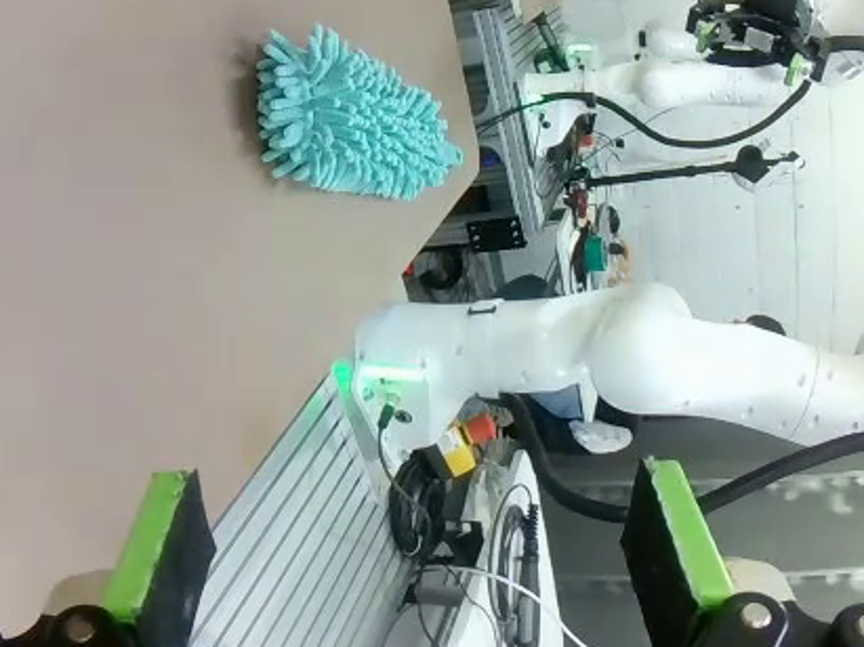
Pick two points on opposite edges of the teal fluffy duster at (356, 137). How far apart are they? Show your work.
Physical size ≈ 11.0 cm
Opposite edges: (350, 191), (367, 55)
Apparent size = √((367 − 350)² + (191 − 55)²) = 137 px
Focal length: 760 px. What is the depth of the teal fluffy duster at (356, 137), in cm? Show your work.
Distance from the camera = focal length × physical size ÷ apparent size = 760 × 11.0 ÷ 137 = 61.0 cm
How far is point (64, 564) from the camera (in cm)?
32.8
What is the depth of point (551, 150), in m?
2.02
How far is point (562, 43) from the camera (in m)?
2.32
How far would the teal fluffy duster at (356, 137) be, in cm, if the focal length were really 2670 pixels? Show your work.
Distance from the camera = focal length × physical size ÷ apparent size = 2670 × 11.0 ÷ 137 = 214.4 cm
